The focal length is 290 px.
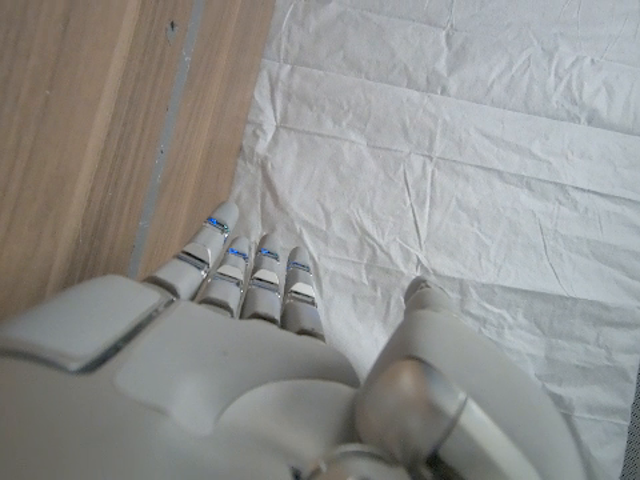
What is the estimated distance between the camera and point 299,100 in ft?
1.788

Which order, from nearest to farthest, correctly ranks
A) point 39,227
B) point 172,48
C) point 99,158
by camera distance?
point 39,227, point 99,158, point 172,48

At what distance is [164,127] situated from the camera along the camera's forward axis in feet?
0.835

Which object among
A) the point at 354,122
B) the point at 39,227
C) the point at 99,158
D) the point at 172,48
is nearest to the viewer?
the point at 39,227

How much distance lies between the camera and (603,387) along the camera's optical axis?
1.906ft

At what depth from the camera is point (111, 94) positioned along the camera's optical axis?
0.181 meters

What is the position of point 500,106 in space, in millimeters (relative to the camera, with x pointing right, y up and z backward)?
(343, 236, -584)

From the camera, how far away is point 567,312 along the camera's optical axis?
577mm

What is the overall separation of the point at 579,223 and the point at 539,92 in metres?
0.244

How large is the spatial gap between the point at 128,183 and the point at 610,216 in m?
0.797

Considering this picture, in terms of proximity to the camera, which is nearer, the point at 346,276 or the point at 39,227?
the point at 39,227

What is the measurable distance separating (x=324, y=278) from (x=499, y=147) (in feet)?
1.329

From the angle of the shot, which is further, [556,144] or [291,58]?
[556,144]

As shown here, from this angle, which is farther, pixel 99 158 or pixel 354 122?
pixel 354 122

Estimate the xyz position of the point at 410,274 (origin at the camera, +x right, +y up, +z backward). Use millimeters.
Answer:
(159, -57, -532)

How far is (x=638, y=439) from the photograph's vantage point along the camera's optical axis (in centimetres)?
57.9

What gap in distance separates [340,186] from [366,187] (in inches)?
1.84

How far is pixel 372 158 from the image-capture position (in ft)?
1.806

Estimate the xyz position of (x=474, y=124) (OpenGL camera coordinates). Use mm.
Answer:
(290, 201, -576)

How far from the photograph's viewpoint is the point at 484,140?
57.6 centimetres

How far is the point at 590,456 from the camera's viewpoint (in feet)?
1.848

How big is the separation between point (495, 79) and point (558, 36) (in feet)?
0.495

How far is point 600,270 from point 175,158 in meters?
0.754
